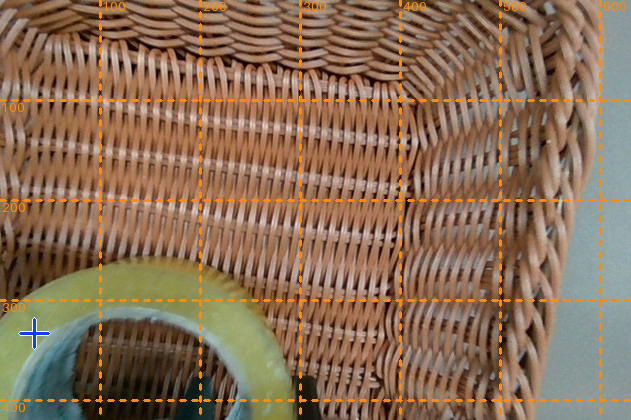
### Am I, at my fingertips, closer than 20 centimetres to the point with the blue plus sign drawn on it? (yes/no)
yes

